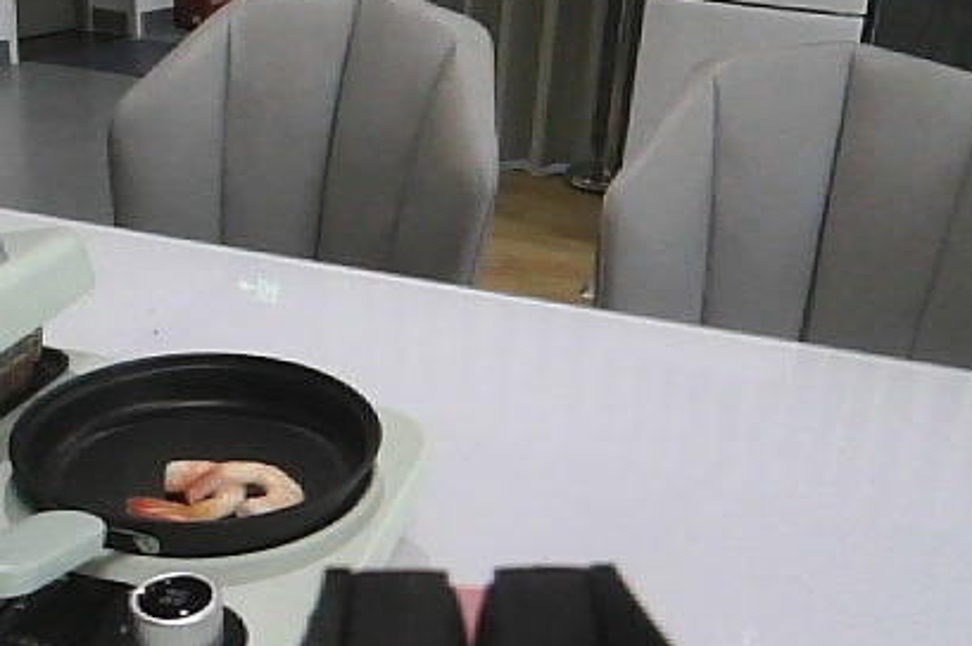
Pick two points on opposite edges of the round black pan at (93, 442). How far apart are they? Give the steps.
Actual span ≈ 15.8 cm
Edges: (10, 454), (374, 454)
Span in the image = 374 - 10 = 364 px
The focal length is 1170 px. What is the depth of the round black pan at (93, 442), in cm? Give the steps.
Depth = focal length × actual span / span in the image = 1170 × 15.8 / 364 = 50.8 cm
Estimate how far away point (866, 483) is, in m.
0.700
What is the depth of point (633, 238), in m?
1.250
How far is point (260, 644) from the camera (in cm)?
42.7
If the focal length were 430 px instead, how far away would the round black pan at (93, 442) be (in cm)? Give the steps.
Depth = focal length × actual span / span in the image = 430 × 15.8 / 364 = 18.7 cm
